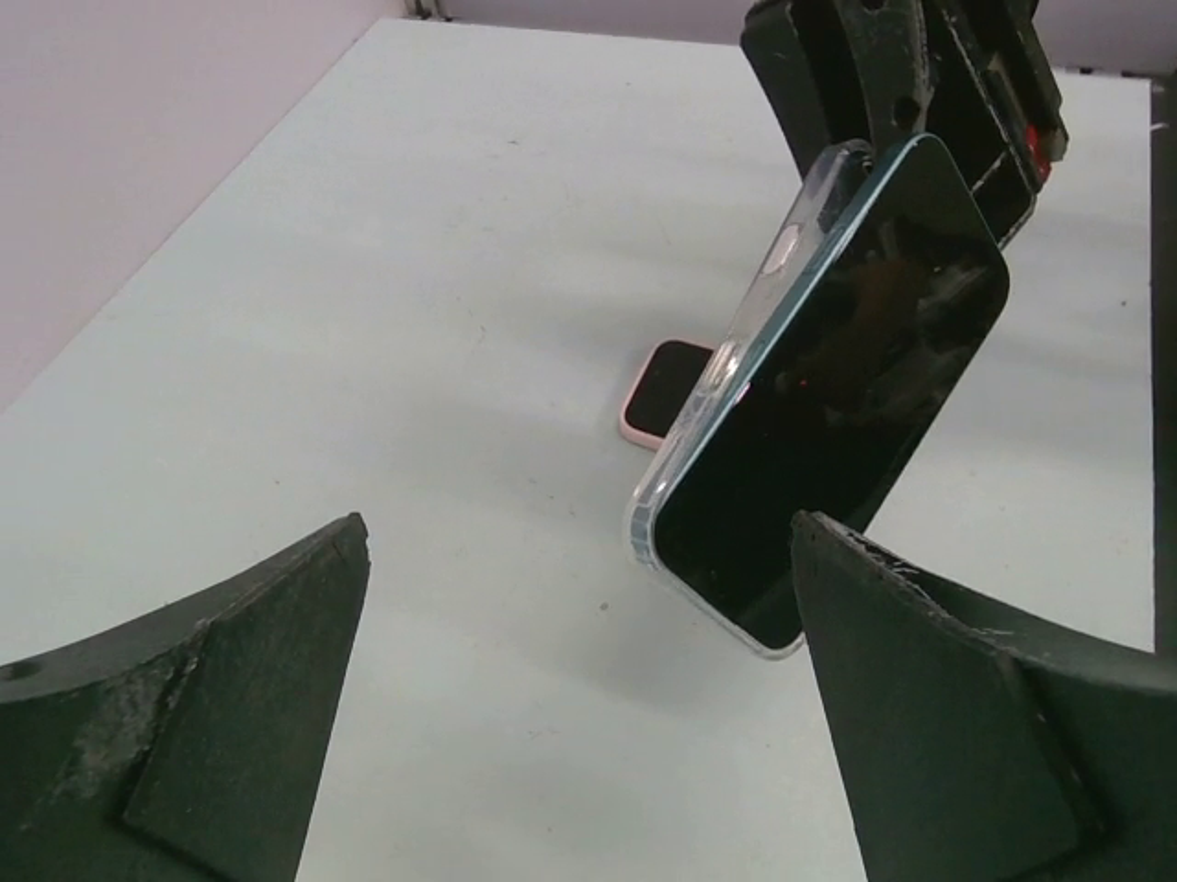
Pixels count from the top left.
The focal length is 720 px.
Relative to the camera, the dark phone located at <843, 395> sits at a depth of 19.5 centimetres.
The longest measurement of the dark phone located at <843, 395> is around 14.0 centimetres.
